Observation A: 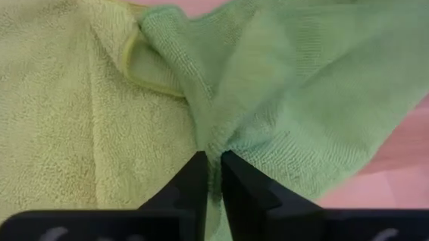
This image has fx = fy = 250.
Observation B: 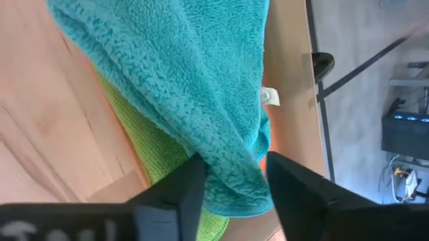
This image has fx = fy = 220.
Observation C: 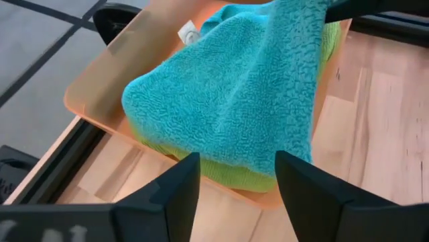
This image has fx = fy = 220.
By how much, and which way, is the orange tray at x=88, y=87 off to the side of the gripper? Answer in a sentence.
It's 0.116 m to the left.
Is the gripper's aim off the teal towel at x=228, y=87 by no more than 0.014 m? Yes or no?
no
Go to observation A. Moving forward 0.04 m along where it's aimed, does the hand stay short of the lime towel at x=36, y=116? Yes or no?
yes
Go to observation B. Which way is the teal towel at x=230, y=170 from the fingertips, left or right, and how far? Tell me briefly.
0.004 m to the left or so.
